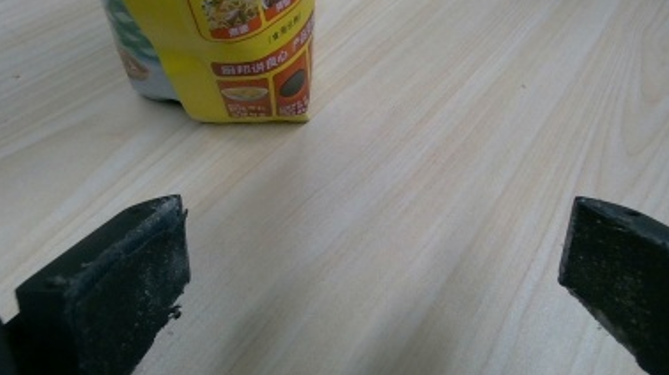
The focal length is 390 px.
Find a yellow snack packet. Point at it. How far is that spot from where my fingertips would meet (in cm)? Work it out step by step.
Where the fingertips would meet: pixel (372, 209), depth ≈ 11.4 cm
Yellow snack packet: pixel (213, 29), depth ≈ 10.3 cm
Forward = object depth - fingertip depth = 10.3 - 11.4 = -1.1 cm
Right of the fingertips ≈ -4.4 cm
Down from the fingertips ≈ -4.9 cm
Distance = √(forward² + right² + down²) = √((-1.1)² + (-4.4)² + (-4.9)²) = 6.7 cm
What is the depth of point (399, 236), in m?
0.142
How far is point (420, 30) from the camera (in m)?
0.208
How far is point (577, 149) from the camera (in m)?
0.172
